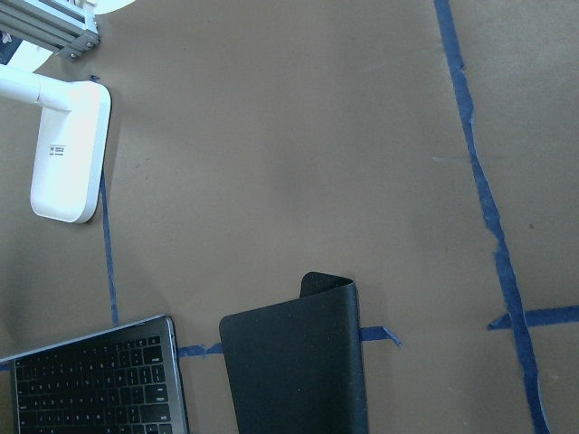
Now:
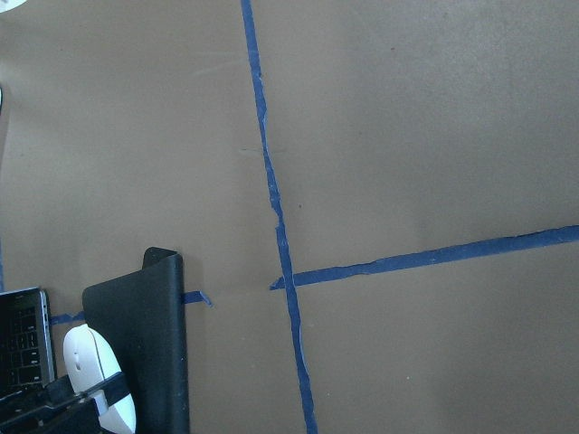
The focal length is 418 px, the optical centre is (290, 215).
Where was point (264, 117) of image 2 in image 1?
[471, 118]
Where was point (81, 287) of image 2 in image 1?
[218, 316]
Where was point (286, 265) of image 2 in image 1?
[512, 299]
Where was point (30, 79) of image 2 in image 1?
[146, 82]
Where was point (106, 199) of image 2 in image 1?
[248, 215]
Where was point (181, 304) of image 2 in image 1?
[359, 342]
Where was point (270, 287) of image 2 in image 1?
[489, 327]
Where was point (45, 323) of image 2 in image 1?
[173, 355]
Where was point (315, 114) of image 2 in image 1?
[548, 111]
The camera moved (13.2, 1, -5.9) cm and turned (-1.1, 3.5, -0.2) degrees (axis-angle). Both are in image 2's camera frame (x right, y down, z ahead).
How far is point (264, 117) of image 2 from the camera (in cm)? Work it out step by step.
In image 1: (471, 118)
Lens distortion: small
Corrected for the turn = (471, 118) rotated by (1.1, -3.5, 0.2) degrees = (443, 113)
Parallax in x = 443 - 264 = 179 px
Pixels from centre = 443 - 290 = 153 px
Depth = (focal length · move right - pixels from centre · move ahead) / parallax = (418 · 13.2 - 153 · (-5.9)) / 179 = (5517.6 - (-902.7)) / 179 = 6420.3 / 179 = 35.9 cm
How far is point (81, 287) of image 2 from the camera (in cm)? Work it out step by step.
In image 1: (218, 316)
Lens distortion: small
Corrected for the turn = (218, 316) rotated by (1.1, -3.5, 0.2) degrees = (191, 308)
Parallax in x = 191 - 81 = 110 px
Pixels from centre = 191 - 290 = -99 px
Depth = (focal length · move right - pixels from centre · move ahead) / parallax = (418 · 13.2 - (-99) · (-5.9)) / 110 = (5517.6 - 584.1) / 110 = 4933.5 / 110 = 44.9 cm
